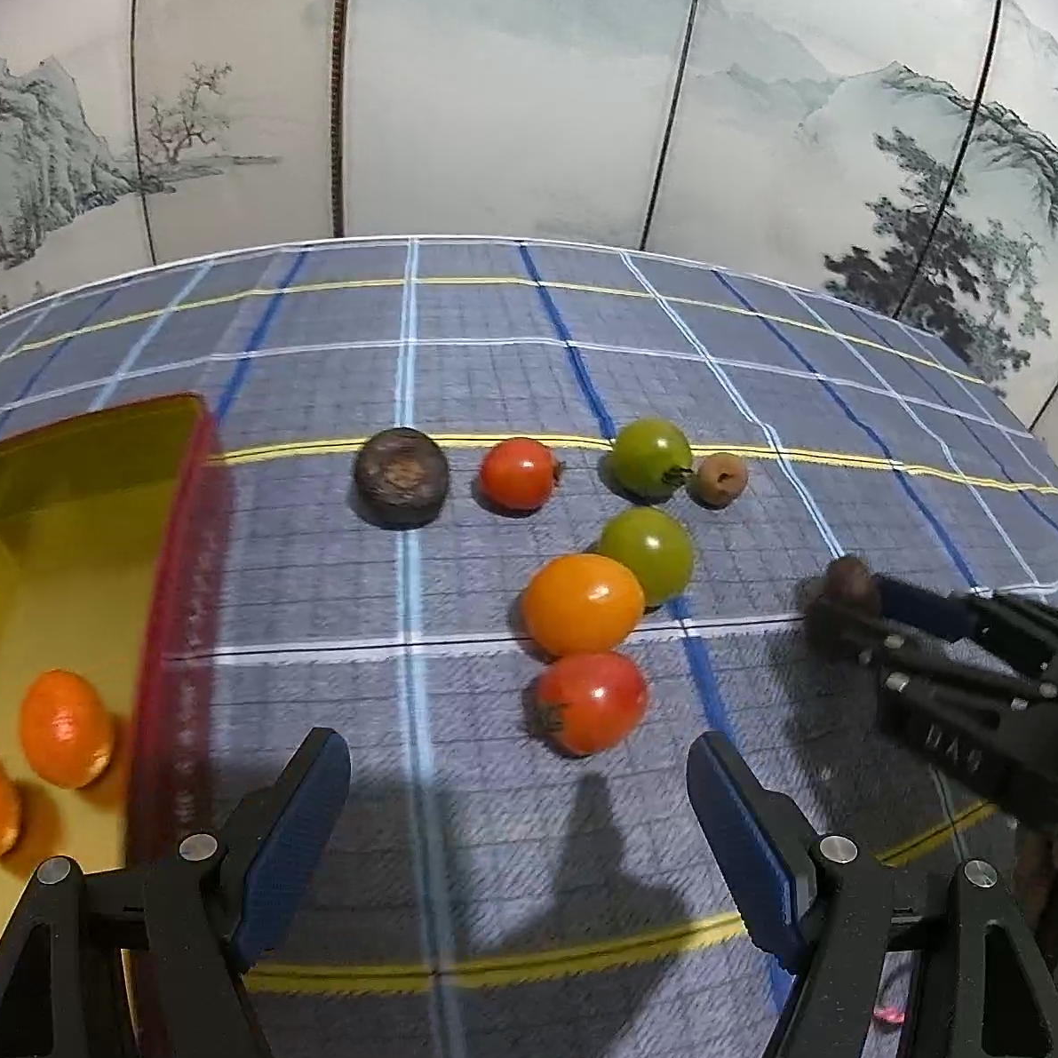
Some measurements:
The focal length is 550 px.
- required jaw opening for the red tomato @ <590, 700>: 3 centimetres
- 3D dist the orange fruit @ <67, 727> to the orange tomato @ <584, 603>: 17 centimetres
- farther from viewpoint the green tomato @ <644, 539> vs the orange fruit @ <67, 727>: the green tomato
- Euclidean the green tomato @ <644, 539>–the red tomato @ <590, 700>: 6 centimetres
- camera depth of the orange tomato @ <584, 603>: 17 centimetres
